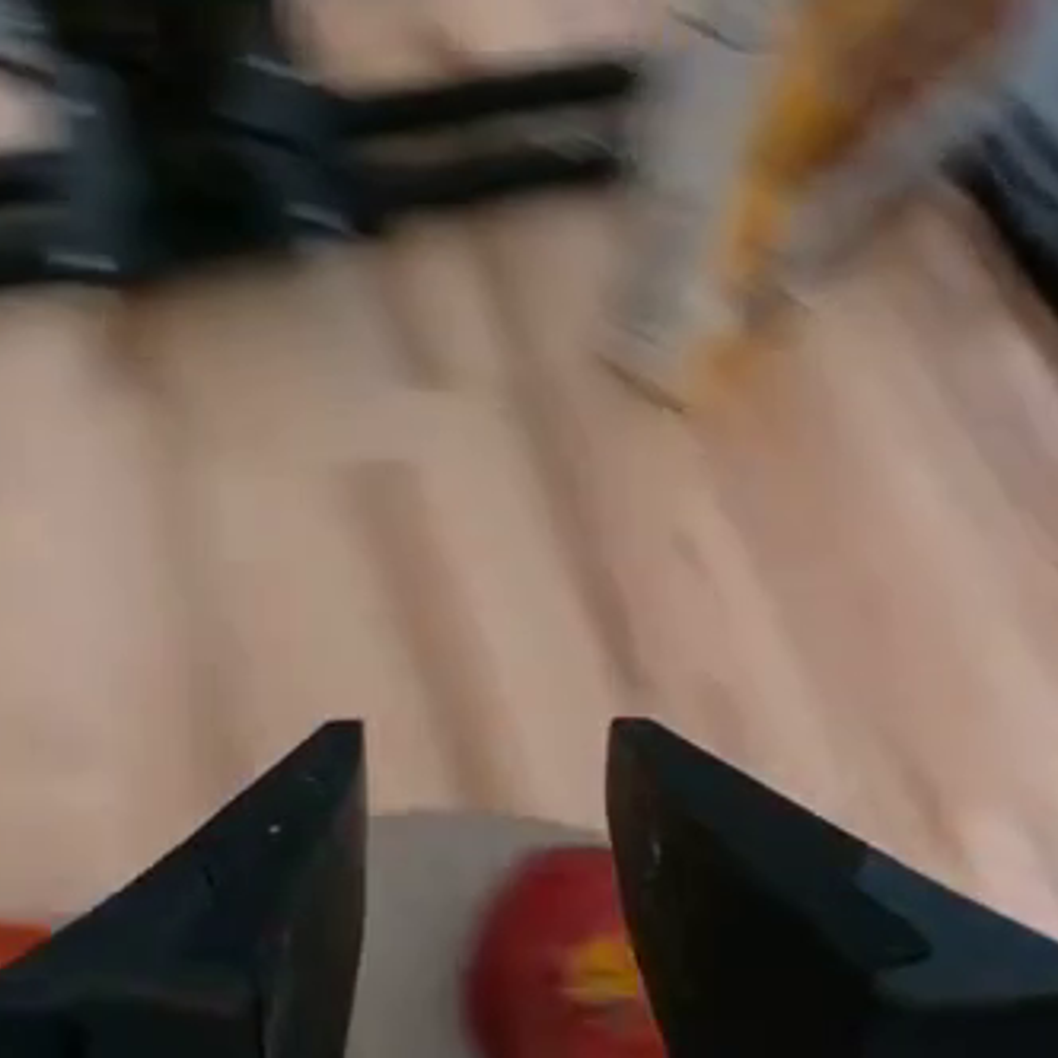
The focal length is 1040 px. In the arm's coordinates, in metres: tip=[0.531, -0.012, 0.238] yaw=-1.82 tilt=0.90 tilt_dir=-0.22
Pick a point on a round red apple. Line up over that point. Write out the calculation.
Round red apple: at (552, 989)
Spot straight below the gripper: (459, 1019)
Gap right in the image ~ 0.022 m
Gap up in the image ~ 0.004 m
Image right, in the arm's axes = (cos(yaw), sin(yaw)) = (cos(-1.82), sin(-1.82)) = (-0.247, -0.969)
Image up, in the arm's axes = (-sin(yaw), cos(yaw)) = (0.969, -0.247)
Move = gap right * image right + gap up * image up = 0.022 * (-0.247, -0.969) + 0.004 * (0.969, -0.247) = (-0.002, -0.022) m
Target = tip + move = (0.531, -0.012) + (-0.002, -0.022) = (0.529, -0.034) m
Length of the move = sqrt((-0.002)**2 + (-0.022)**2) = 0.022 m
Lined up to begin with (within 0.02 m)? 0.022 >= 0.02, so no
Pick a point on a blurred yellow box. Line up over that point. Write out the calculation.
Blurred yellow box: at (826, 144)
Spot straight below the gripper: (459, 1019)
Gap right in the image ~ 0.138 m
Gap up in the image ~ 0.288 m
Image right, in the arm's axes = (cos(yaw), sin(yaw)) = (cos(-1.82), sin(-1.82)) = (-0.247, -0.969)
Image up, in the arm's axes = (-sin(yaw), cos(yaw)) = (0.969, -0.247)
Move = gap right * image right + gap up * image up = 0.138 * (-0.247, -0.969) + 0.288 * (0.969, -0.247) = (0.245, -0.205) m
Target = tip + move = (0.531, -0.012) + (0.245, -0.205) = (0.776, -0.217) m
Length of the move = sqrt(0.245**2 + (-0.205)**2) = 0.319 m
Lined up to begin with (within 0.02 m)? 0.319 >= 0.02, so no
